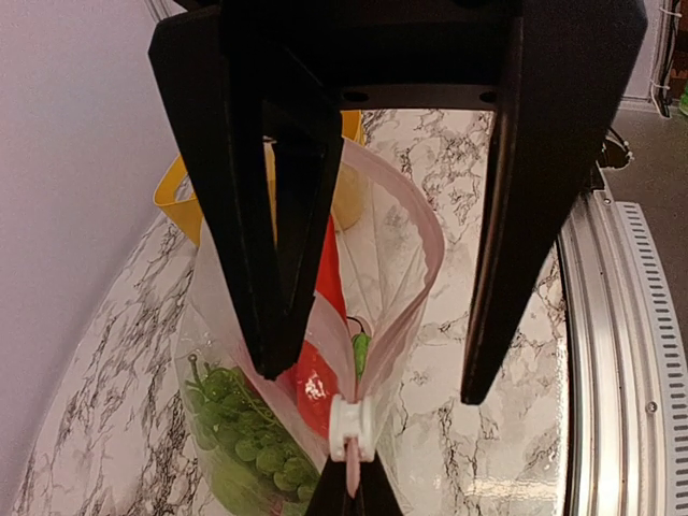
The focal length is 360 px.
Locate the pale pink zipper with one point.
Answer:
(433, 242)

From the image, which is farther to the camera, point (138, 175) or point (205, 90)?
point (138, 175)

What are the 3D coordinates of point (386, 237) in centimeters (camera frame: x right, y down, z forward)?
(4.6, -3.6, 46.2)

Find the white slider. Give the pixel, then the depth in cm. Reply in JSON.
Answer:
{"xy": [352, 426], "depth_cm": 7.8}

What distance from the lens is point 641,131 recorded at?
0.469 metres

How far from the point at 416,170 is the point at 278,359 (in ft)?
1.631

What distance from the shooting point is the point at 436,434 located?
11.65 inches

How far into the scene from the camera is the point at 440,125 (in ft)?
1.989

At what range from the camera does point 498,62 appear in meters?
0.077

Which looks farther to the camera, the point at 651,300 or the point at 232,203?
the point at 651,300

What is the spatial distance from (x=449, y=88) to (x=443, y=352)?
298 mm

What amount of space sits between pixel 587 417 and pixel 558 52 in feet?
1.092

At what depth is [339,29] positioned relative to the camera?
66mm

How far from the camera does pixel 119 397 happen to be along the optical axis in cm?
40.7

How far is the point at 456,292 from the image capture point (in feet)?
1.261

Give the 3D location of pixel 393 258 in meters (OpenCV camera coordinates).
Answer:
(0.052, -0.008, 0.436)

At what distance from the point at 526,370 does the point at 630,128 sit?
50.4 cm

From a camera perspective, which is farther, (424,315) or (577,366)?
(424,315)

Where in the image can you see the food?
[253,445]

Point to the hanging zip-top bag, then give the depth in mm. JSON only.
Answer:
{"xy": [399, 268], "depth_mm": 424}

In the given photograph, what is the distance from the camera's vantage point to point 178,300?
49.4 cm
